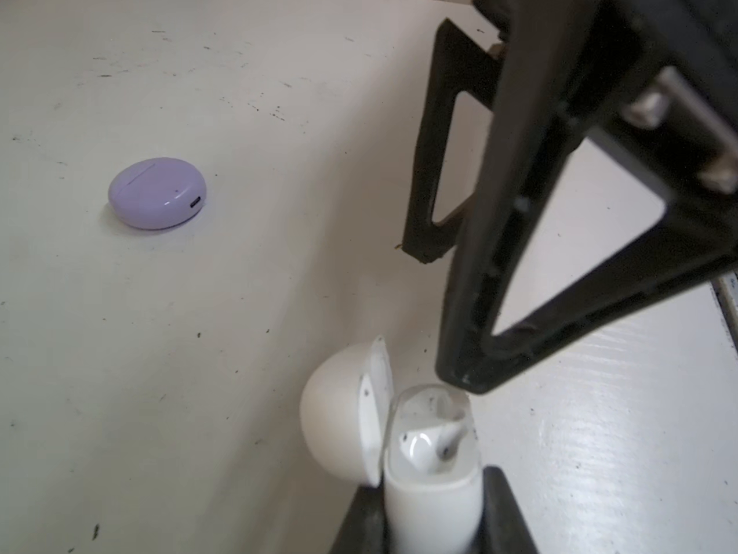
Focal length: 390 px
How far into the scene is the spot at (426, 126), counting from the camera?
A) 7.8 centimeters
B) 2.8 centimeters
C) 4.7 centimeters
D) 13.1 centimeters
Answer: D
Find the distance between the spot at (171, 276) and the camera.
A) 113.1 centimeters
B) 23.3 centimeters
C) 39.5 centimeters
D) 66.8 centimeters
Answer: B
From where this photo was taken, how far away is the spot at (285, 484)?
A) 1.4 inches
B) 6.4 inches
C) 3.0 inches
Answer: B
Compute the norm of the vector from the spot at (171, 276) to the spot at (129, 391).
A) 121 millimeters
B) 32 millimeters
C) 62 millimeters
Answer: C
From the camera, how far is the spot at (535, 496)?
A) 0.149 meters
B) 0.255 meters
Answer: A
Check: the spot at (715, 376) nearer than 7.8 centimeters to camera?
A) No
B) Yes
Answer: A
